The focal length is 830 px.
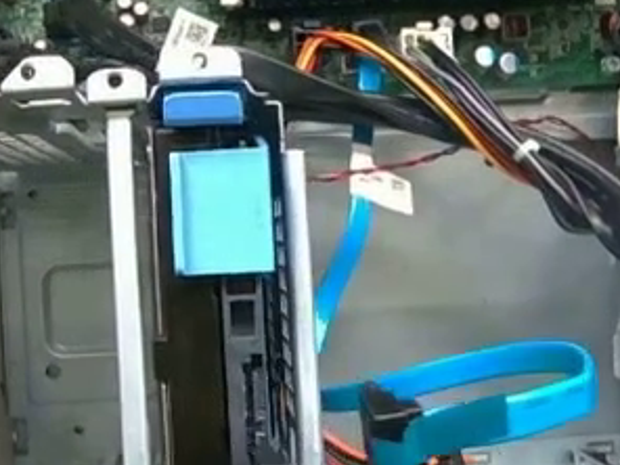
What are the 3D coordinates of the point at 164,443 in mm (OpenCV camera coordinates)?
(-31, 45, 179)

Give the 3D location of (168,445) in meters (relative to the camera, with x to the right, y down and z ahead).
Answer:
(-0.030, 0.045, 0.177)

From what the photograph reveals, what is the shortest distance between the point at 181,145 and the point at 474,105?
0.13 meters

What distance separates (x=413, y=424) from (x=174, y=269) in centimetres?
6.2

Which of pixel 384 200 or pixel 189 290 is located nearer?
pixel 189 290

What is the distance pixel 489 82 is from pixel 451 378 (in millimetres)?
150

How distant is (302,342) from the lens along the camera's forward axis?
185mm

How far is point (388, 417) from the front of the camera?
0.18m

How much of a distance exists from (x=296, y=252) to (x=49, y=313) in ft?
0.55

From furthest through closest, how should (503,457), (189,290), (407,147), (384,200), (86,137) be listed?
(503,457) → (407,147) → (384,200) → (86,137) → (189,290)

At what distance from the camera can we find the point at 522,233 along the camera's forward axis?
34.7 cm

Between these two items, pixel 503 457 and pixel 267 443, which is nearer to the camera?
pixel 267 443

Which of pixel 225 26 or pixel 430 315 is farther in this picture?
pixel 430 315

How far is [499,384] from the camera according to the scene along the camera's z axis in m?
0.34

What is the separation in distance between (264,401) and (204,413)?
0.01 m

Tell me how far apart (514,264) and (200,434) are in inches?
7.93

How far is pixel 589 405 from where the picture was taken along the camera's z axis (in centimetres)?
18.5

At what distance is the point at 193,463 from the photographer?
0.18 meters

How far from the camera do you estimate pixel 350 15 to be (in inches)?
12.22

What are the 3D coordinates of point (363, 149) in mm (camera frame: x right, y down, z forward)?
(17, -27, 276)

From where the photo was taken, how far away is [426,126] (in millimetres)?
272

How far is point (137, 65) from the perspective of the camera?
0.825 feet

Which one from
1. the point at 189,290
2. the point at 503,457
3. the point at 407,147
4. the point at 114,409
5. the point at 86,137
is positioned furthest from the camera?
the point at 503,457
